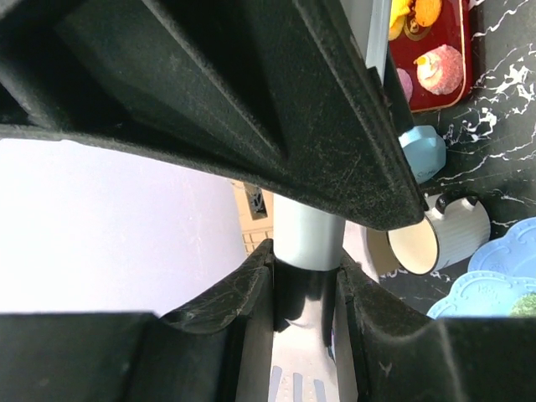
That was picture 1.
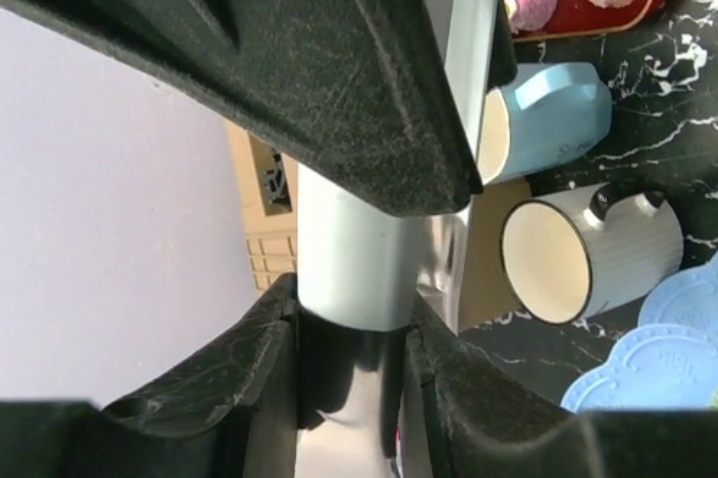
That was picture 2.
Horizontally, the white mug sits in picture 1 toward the right.
